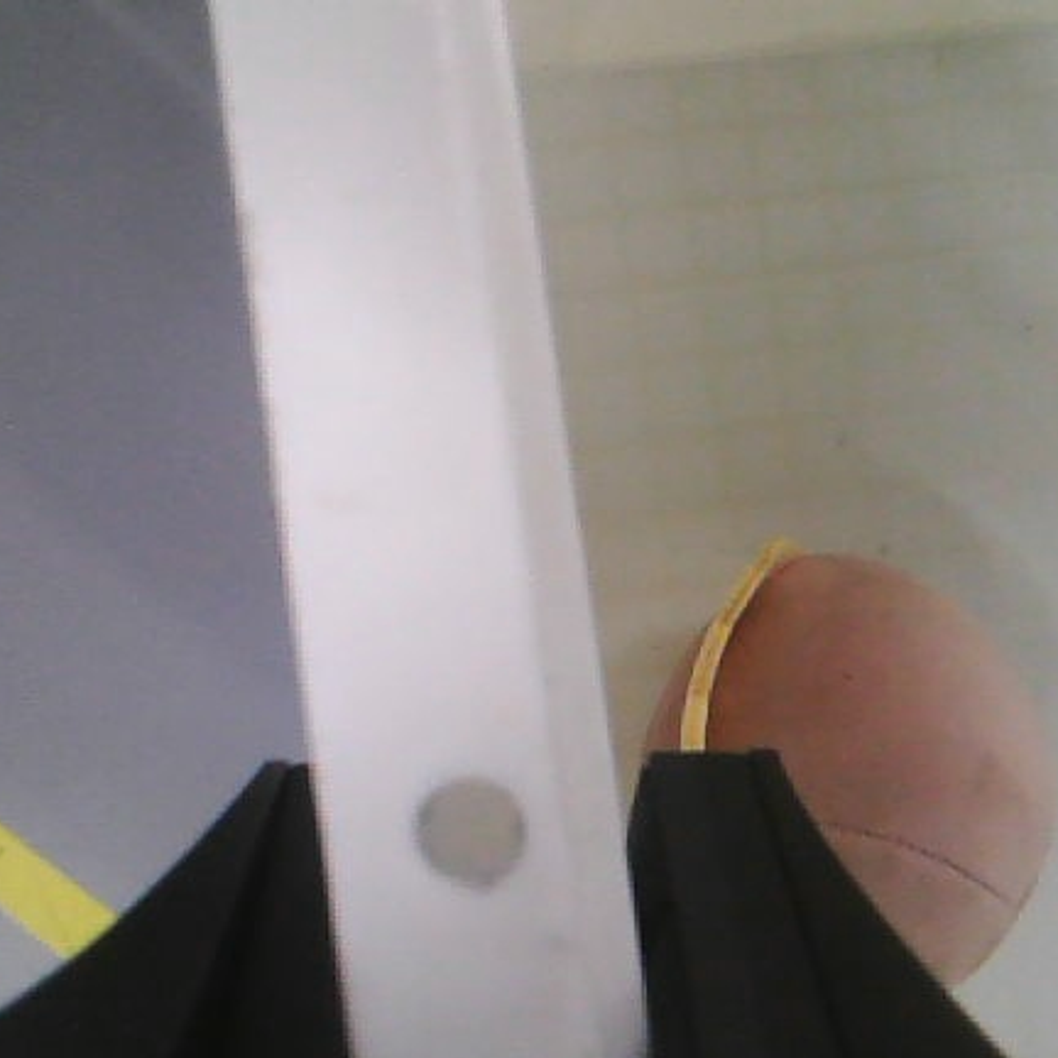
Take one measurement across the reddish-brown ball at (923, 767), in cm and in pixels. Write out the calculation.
Physical size ≈ 7.2 cm
Edge pixels: (757, 597), (1034, 880)
Size in the image = √((1034 − 757)² + (880 − 597)²) = 396 px
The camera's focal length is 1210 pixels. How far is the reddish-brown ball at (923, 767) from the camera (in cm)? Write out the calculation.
Distance = focal length × physical size / size in the image = 1210 × 7.2 / 396 = 22.0 cm
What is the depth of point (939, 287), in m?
0.31
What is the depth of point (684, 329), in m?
0.31
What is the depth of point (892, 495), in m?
0.31
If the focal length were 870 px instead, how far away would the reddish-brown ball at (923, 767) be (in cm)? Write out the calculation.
Distance = focal length × physical size / size in the image = 870 × 7.2 / 396 = 15.8 cm
